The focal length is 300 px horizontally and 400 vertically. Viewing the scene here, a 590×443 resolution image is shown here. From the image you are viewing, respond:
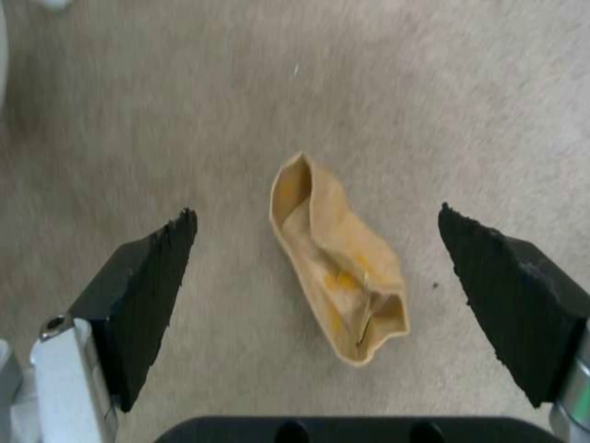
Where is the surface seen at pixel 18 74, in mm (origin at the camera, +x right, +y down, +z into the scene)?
(-333, -133, 357)

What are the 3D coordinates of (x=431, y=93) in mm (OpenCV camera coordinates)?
(182, -131, 403)

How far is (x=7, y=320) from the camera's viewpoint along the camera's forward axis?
11.78 inches

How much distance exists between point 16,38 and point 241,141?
0.293 meters

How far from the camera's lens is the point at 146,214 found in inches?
13.15

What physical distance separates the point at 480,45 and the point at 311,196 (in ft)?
1.037

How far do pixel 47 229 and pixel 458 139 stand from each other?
0.494 meters

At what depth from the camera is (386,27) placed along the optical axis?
1.376 ft

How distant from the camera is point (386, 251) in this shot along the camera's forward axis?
0.344 meters

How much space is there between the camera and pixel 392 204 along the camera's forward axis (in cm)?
36.3

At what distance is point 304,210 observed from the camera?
1.100ft

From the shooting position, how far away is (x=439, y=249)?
1.165 ft

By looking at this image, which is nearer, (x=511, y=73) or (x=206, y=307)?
(x=206, y=307)

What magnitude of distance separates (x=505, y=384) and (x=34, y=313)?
0.501m

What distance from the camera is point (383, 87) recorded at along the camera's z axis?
398mm

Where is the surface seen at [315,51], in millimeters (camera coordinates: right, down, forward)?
(25, -172, 400)

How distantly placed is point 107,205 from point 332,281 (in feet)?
0.846

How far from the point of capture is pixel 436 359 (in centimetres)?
32.8

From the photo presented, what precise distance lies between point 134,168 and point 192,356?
0.571 feet
